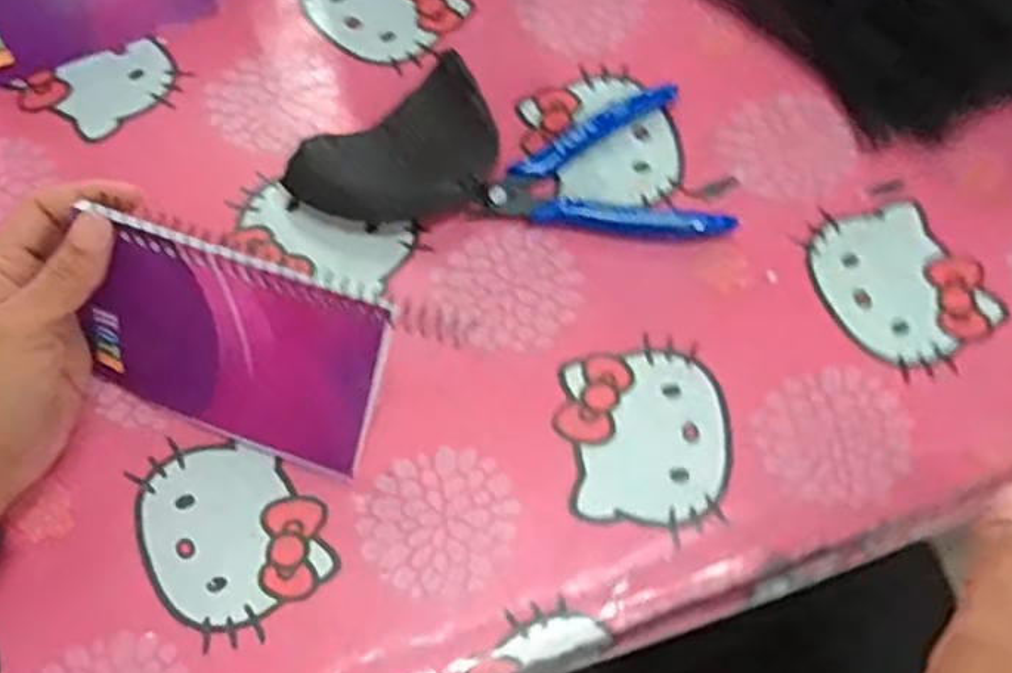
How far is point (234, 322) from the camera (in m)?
0.35
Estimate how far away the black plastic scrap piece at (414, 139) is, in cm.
41.6
